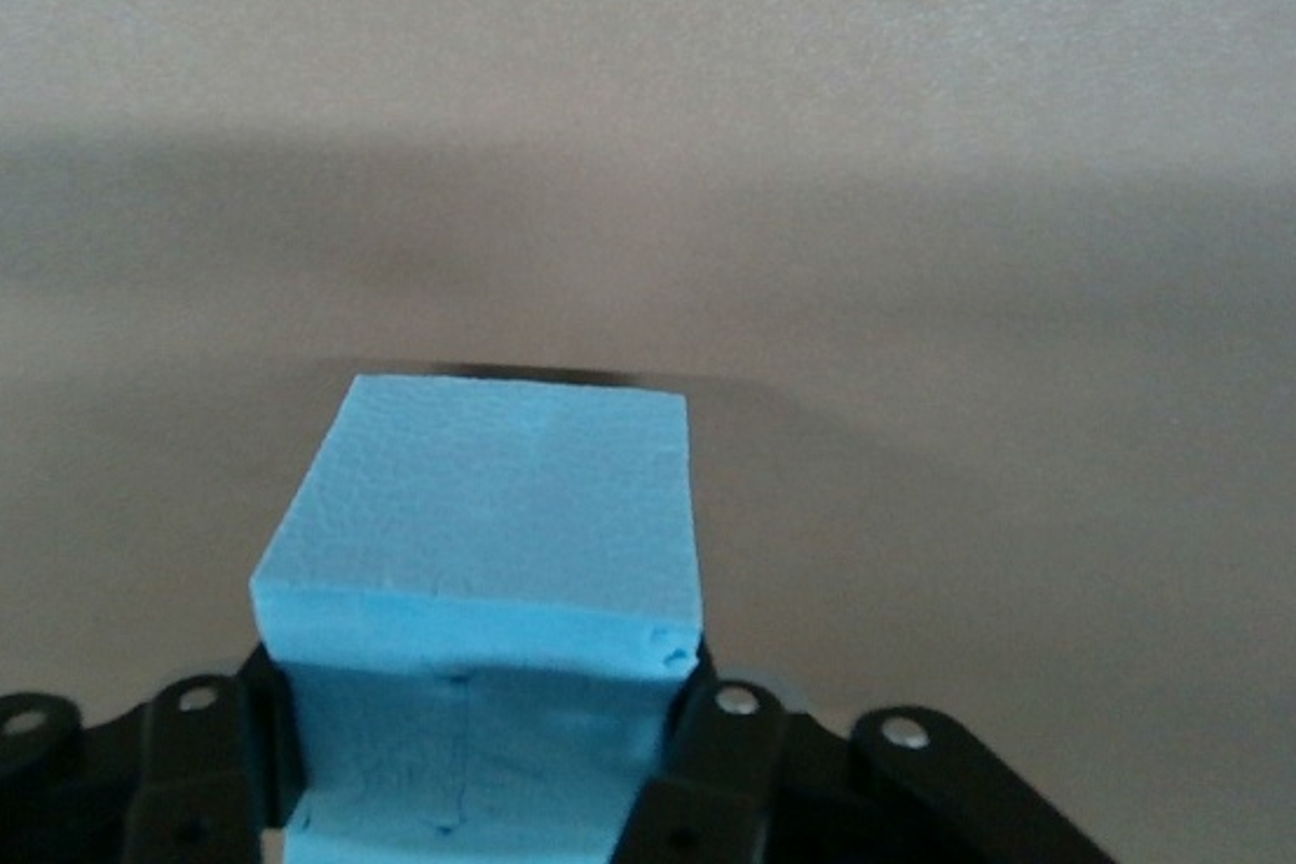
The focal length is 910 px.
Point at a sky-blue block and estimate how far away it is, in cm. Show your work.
Position in the image: (476, 588)
Opposite edges: (258, 620), (699, 620)
Size in pixels = 699 − 258 = 441 px
True size ≈ 5.9 cm
Depth = focal length × true size / size in pixels = 910 × 5.9 / 441 = 12.2 cm
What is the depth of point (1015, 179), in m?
0.160
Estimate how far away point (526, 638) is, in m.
0.122
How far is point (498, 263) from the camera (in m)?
0.169
